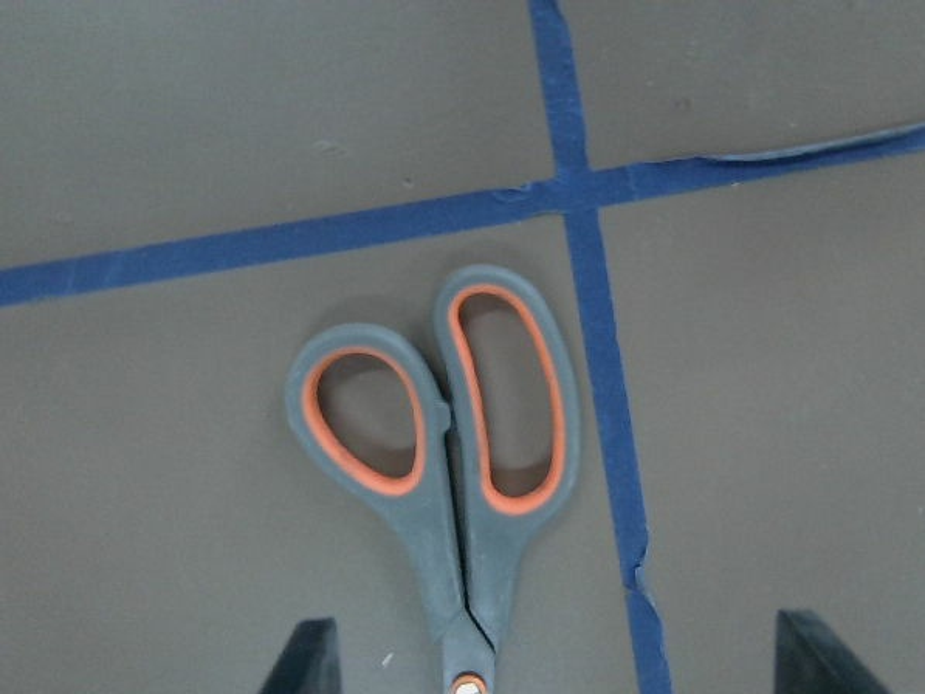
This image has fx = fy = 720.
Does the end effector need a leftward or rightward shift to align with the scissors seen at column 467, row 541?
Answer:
Left
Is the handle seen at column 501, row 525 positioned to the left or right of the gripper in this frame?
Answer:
Left
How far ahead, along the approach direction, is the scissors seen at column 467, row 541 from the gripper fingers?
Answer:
About 1.9 in
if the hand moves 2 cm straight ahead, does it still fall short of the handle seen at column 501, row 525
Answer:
Yes
